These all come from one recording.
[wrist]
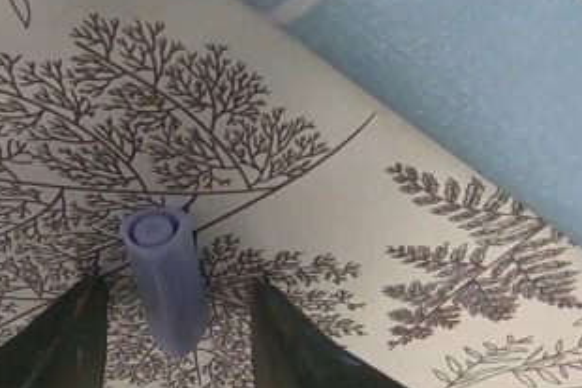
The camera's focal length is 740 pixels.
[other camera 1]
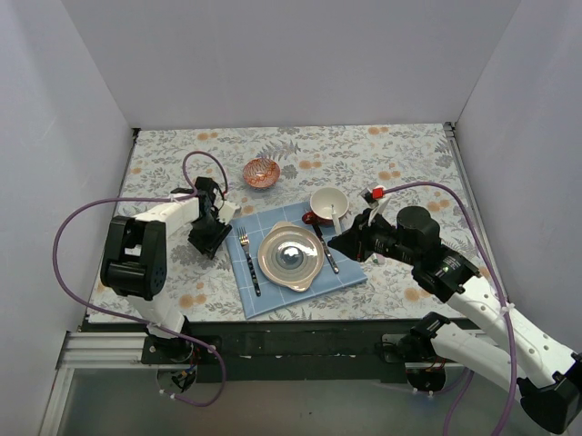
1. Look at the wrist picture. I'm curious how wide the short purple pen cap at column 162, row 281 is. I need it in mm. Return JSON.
{"answer_mm": 12}
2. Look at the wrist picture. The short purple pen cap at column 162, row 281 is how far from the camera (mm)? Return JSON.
{"answer_mm": 132}
